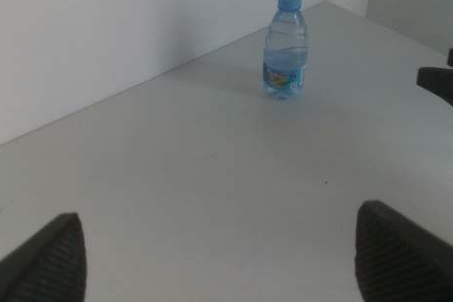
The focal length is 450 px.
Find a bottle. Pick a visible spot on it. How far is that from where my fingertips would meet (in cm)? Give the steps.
Where the fingertips would meet: at (225, 241), depth ≈ 11.9 cm
Bottle: at (285, 39), depth ≈ 63.8 cm
Ahead = object depth - fingertip depth = 63.8 - 11.9 = 51.9 cm
Right of the fingertips ≈ 10.3 cm
Down from the fingertips ≈ -15.2 cm
Total distance = √(ahead² + right² + down²) = √(51.9² + 10.3² + (-15.2)²) = 55.1 cm
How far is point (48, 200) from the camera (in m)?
0.60
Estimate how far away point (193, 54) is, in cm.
79.6
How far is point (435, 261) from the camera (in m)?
0.09
